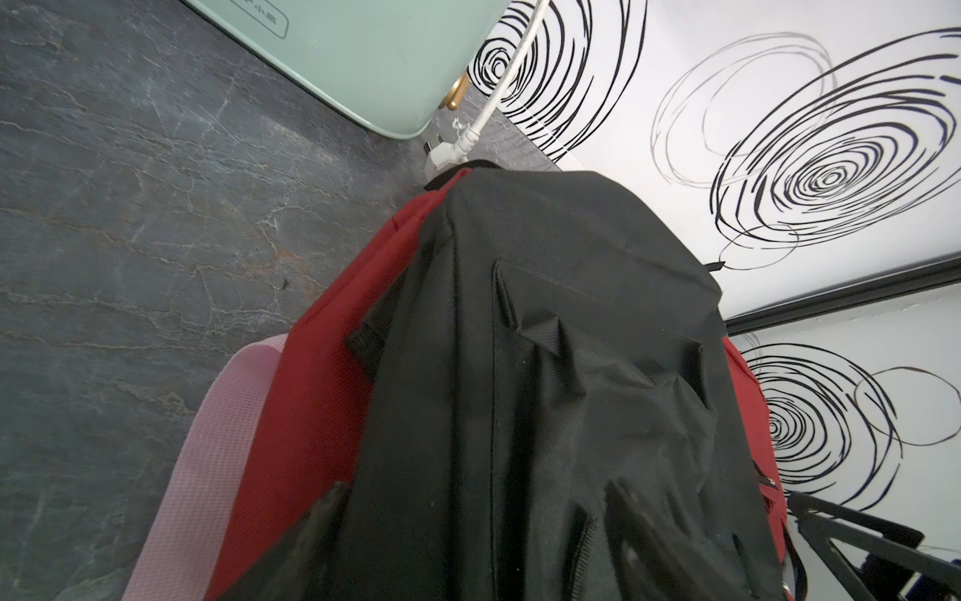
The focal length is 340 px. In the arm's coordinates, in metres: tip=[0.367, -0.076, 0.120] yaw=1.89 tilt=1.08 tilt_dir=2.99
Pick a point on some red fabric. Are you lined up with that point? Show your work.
Red fabric: at (318, 397)
Where the gripper would land, going straight down: (335, 483)
Gap right in the picture ≈ -0.035 m
Gap up in the picture ≈ 0.026 m
Picture right, in the arm's axes = (cos(yaw), sin(yaw)) = (cos(1.89), sin(1.89)) = (-0.314, 0.949)
Picture up, in the arm's axes = (-sin(yaw), cos(yaw)) = (-0.949, -0.314)
Move = gap right × picture right + gap up × picture up = -0.035 × (-0.314, 0.949) + 0.026 × (-0.949, -0.314) = (-0.014, -0.041) m
New position = tip + move = (0.367, -0.076) + (-0.014, -0.041) = (0.353, -0.117) m
Length of the move = √((-0.014)² + (-0.041)²) = 0.043 m
Lined up (within 0.02 m)? 0.043 ≥ 0.02, so no
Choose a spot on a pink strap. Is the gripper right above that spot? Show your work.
Pink strap: at (181, 549)
Where the gripper would land, going straight down: (335, 483)
Gap right in the picture ≈ -0.057 m
Gap up in the picture ≈ -0.021 m
Picture right, in the arm's axes = (cos(yaw), sin(yaw)) = (cos(1.89), sin(1.89)) = (-0.314, 0.949)
Picture up, in the arm's axes = (-sin(yaw), cos(yaw)) = (-0.949, -0.314)
Move = gap right × picture right + gap up × picture up = -0.057 × (-0.314, 0.949) + (-0.021) × (-0.949, -0.314) = (0.038, -0.047) m
New position = tip + move = (0.367, -0.076) + (0.038, -0.047) = (0.405, -0.123) m
Length of the move = √(0.038² + (-0.047)²) = 0.060 m
Lined up (within 0.02 m)? 0.060 ≥ 0.02, so no
